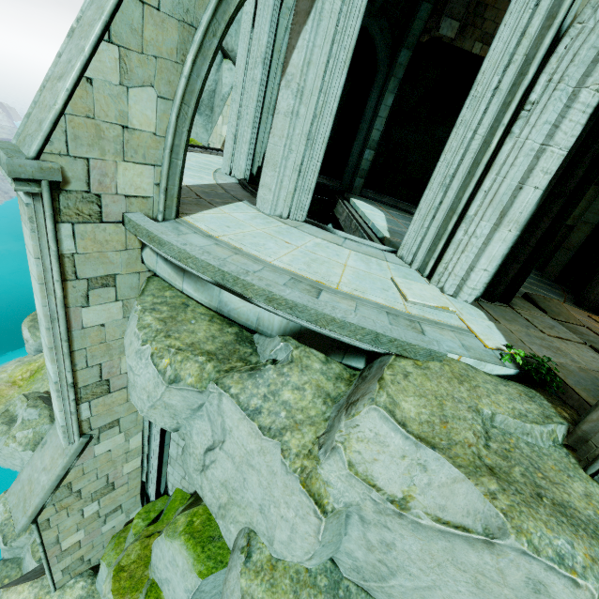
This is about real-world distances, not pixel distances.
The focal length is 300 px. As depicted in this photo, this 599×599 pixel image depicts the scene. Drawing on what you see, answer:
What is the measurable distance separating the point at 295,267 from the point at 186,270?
4.99ft

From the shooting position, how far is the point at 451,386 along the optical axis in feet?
9.77

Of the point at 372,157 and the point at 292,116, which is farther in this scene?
the point at 372,157

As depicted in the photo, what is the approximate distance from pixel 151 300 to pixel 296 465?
2971 mm

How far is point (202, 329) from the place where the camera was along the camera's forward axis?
394 centimetres

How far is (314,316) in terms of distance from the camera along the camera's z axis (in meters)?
3.31

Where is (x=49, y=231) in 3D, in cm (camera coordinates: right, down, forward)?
(-302, -82, 362)

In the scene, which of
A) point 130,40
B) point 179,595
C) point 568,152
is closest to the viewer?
point 130,40

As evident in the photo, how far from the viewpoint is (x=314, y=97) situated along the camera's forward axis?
5.45 m

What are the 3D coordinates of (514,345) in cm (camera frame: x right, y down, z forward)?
(290, 61, 405)

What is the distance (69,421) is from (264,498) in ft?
14.5

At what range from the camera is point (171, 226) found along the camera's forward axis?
444 centimetres

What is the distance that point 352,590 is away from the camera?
118 inches

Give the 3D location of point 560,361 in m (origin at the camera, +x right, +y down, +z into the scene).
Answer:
(3.46, 0.83, 3.98)

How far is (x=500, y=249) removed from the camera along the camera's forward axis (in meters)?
4.63

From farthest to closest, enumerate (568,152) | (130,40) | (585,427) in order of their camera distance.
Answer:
1. (568,152)
2. (130,40)
3. (585,427)

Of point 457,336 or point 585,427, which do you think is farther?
point 457,336

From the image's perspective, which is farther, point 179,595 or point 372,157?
point 372,157

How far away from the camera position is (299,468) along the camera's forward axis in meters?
2.67

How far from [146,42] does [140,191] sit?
1676 millimetres

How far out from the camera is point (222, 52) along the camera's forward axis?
12.8 metres

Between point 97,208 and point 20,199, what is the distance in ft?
2.61

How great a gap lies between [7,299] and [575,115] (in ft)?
119
